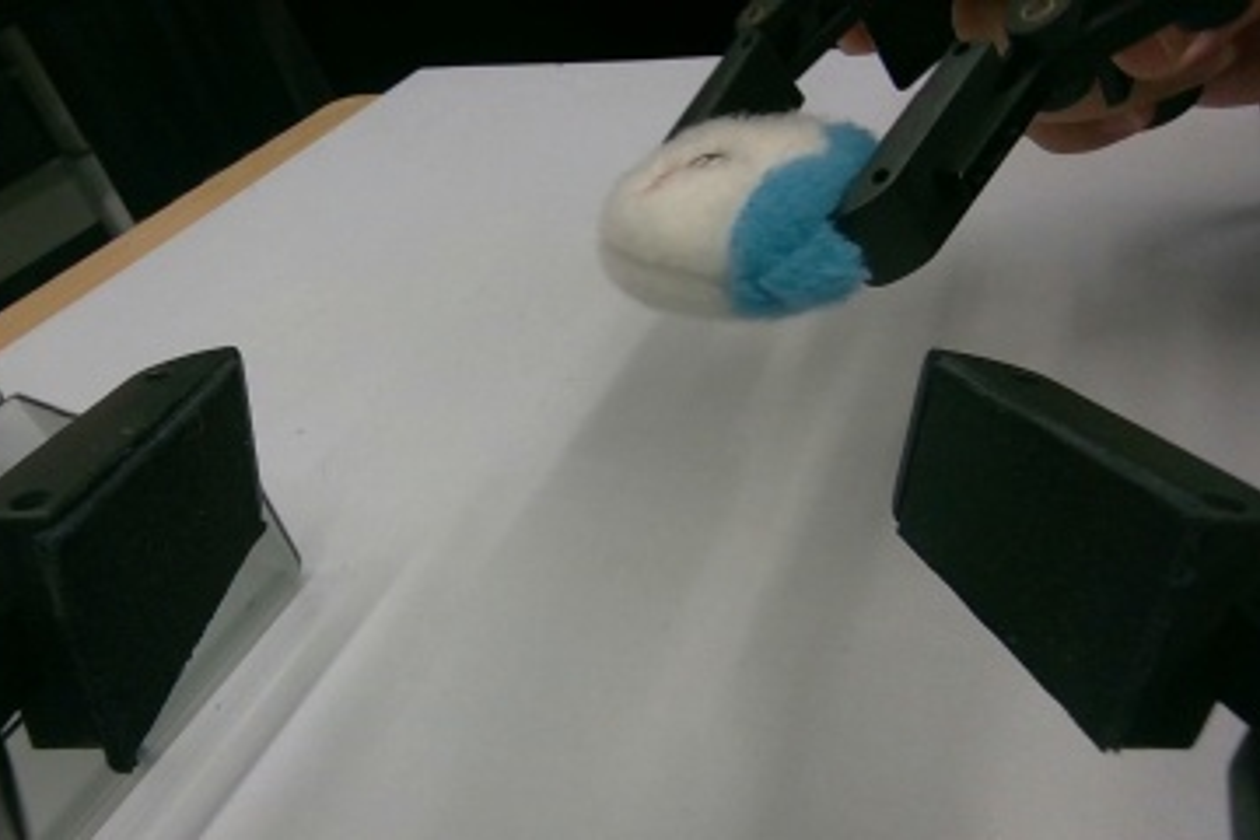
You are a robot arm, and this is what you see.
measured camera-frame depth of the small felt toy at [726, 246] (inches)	5.3
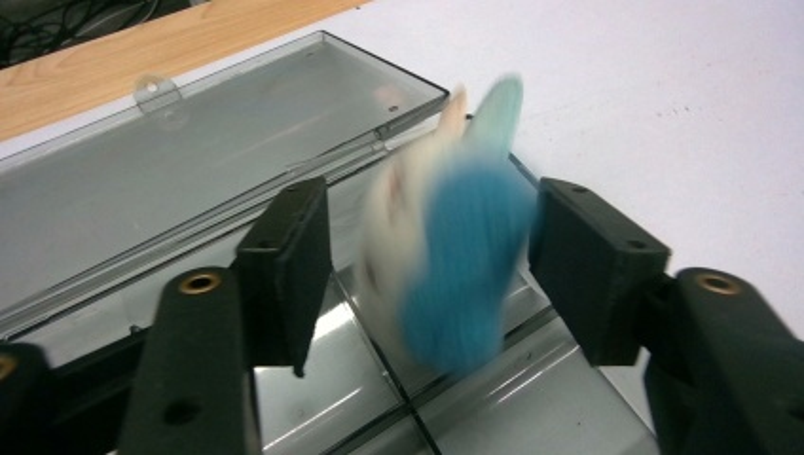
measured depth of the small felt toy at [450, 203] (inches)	4.0
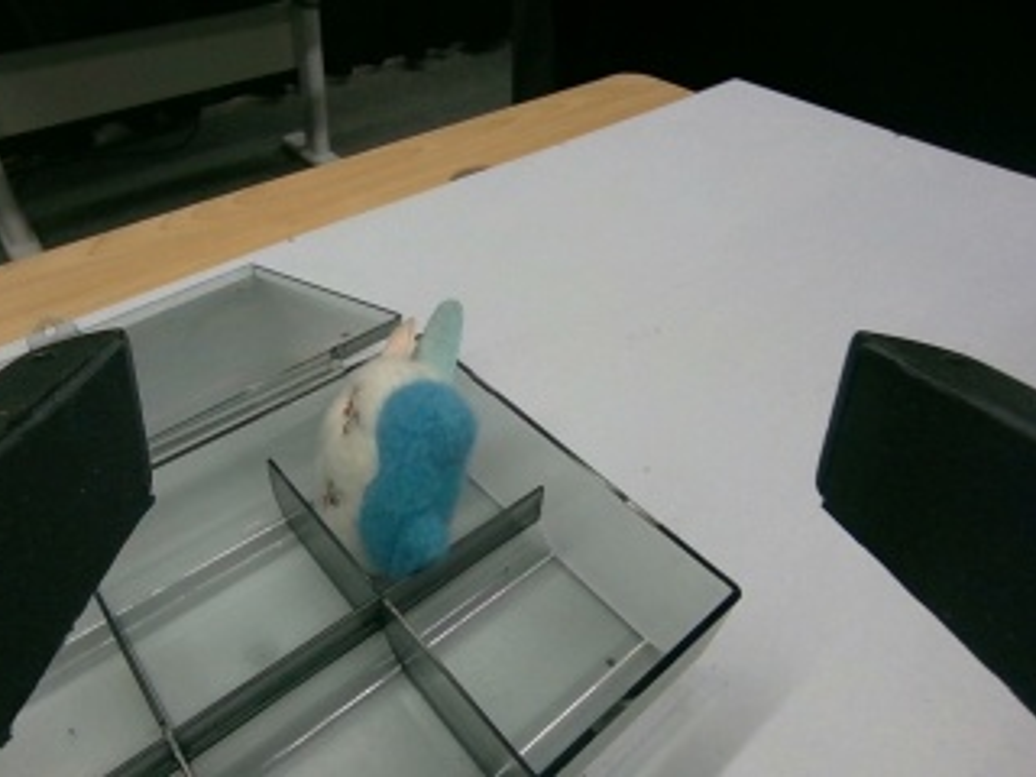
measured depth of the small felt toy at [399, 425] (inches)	7.6
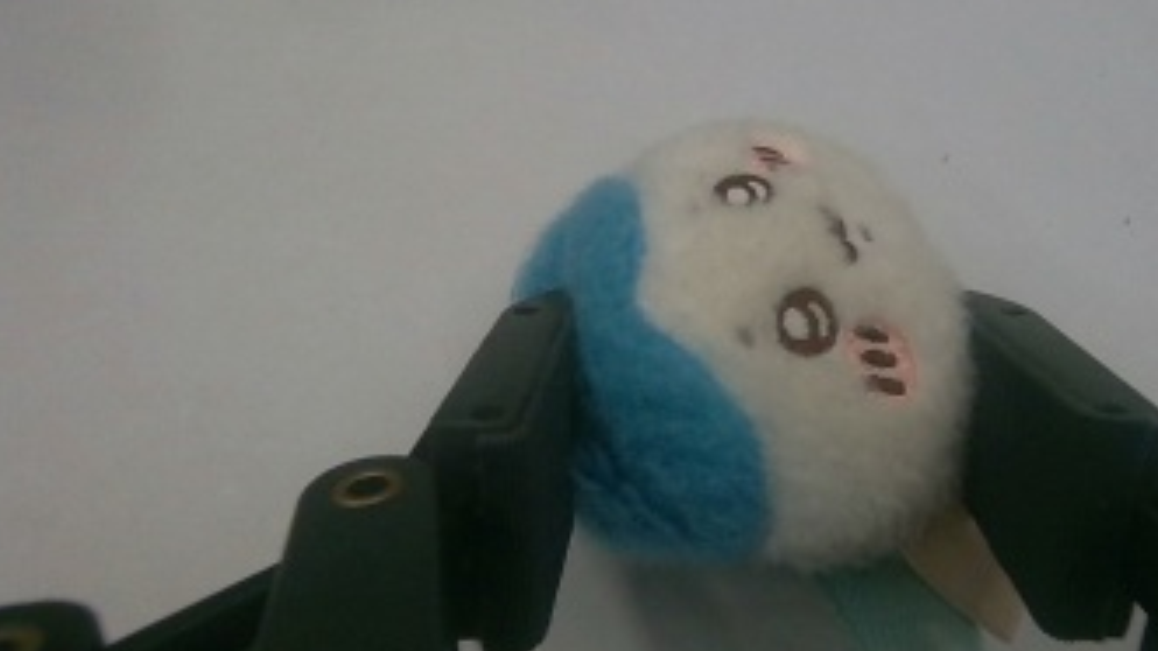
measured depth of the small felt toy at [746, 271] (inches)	2.9
